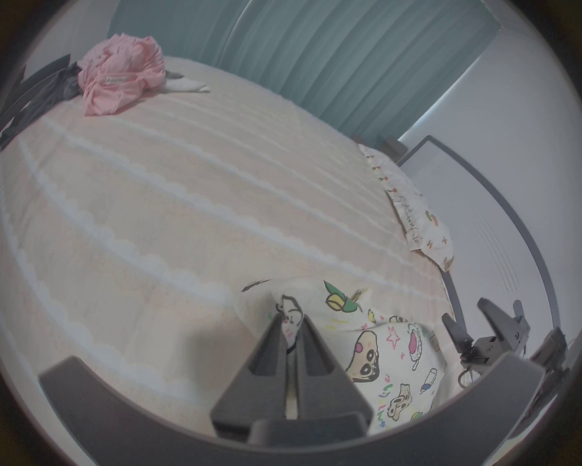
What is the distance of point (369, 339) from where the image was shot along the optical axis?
0.335ft

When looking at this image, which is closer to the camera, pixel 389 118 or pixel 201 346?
pixel 201 346

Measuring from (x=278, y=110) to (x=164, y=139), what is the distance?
50.2cm

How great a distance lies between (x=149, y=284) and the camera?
0.295 ft

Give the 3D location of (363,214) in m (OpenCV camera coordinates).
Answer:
(0.166, -0.042, 0.336)

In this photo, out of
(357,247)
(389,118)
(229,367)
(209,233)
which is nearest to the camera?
(229,367)

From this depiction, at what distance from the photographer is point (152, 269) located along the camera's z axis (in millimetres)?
96

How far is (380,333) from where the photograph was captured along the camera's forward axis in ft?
0.368

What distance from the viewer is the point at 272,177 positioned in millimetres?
234

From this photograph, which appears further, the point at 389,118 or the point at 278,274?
the point at 389,118

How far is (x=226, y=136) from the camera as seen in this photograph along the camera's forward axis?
239 millimetres

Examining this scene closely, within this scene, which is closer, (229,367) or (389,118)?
(229,367)

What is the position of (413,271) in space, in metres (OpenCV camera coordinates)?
(0.312, 0.098, 0.331)

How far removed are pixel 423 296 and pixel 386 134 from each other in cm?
152.9

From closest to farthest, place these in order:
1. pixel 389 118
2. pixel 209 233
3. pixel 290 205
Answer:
pixel 209 233 → pixel 290 205 → pixel 389 118

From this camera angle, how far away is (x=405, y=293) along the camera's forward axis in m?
0.257

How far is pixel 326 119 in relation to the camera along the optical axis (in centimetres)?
116.3

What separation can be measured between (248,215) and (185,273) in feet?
0.293

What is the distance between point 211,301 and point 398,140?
5.696 feet

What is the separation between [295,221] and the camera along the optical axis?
20.7 cm

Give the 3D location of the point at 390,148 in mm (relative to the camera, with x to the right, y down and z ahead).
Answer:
(855, -725, 1100)

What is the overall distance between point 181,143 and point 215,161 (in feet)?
0.203

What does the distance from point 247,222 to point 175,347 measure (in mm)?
131
